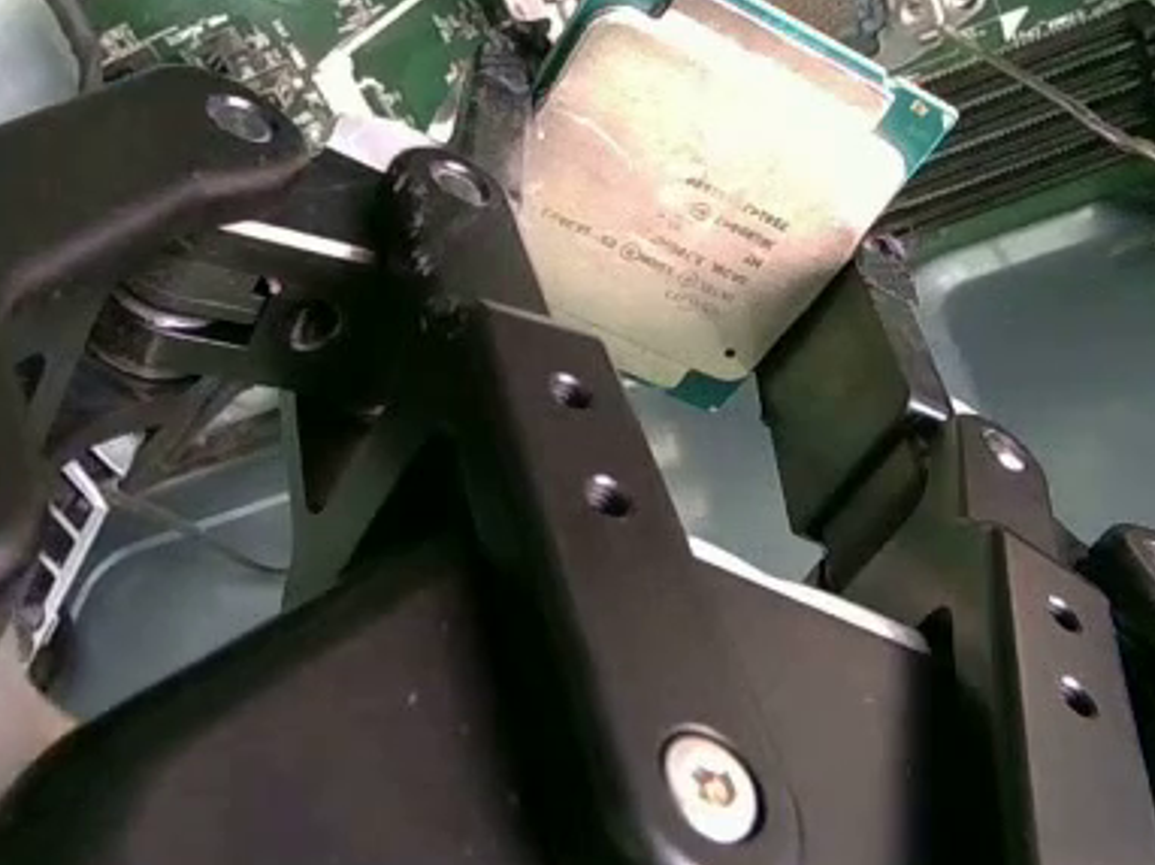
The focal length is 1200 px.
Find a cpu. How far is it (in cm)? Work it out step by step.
Position in the image: (715, 186)
Edges: (536, 94), (837, 268)
Apparent size = √((837 - 536)² + (268 - 94)²) = 348 px
True size ≈ 4.2 cm
Distance = focal length × true size / apparent size = 1200 × 4.2 / 348 = 14.5 cm
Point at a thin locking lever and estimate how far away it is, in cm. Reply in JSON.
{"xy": [1047, 95], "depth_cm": 27.7}
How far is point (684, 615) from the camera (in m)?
0.074
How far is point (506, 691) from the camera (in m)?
0.071
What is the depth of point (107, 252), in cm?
8.8
